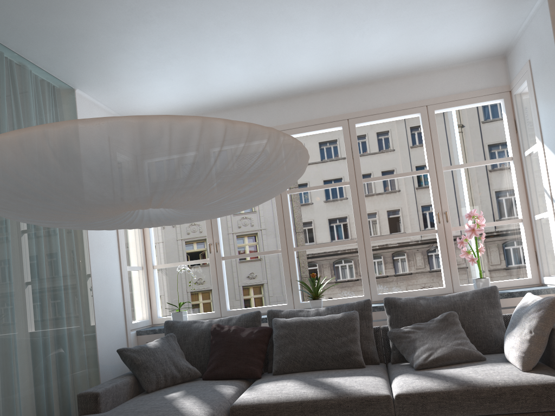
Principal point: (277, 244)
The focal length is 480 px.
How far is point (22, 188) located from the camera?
160cm

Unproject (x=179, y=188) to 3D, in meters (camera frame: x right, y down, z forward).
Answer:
(-0.35, -0.20, 1.70)

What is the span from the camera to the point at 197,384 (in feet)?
11.1

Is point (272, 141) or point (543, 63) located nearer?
point (272, 141)

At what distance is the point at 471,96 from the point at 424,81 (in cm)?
42

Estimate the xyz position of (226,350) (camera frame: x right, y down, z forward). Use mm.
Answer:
(-379, 791, 3549)

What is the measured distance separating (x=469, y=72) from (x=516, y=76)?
403 millimetres

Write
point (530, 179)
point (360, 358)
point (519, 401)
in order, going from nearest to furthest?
1. point (519, 401)
2. point (360, 358)
3. point (530, 179)

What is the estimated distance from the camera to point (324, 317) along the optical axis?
3559mm

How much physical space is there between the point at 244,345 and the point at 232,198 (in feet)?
6.03

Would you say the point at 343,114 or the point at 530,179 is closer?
the point at 343,114

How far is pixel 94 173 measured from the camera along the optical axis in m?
1.52

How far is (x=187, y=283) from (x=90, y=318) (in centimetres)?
6149

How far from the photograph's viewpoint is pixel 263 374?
367cm

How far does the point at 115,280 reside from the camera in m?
4.01

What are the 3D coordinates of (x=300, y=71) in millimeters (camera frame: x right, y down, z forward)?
(190, -1419, 3947)

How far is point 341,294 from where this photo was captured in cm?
5900

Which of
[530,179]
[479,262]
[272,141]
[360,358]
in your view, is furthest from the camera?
[530,179]

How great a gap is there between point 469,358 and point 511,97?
2.36 meters

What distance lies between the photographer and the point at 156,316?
4557 mm

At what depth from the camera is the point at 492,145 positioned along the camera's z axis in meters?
50.0

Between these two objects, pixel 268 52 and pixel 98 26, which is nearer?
pixel 98 26

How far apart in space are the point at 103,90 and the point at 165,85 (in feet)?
1.61
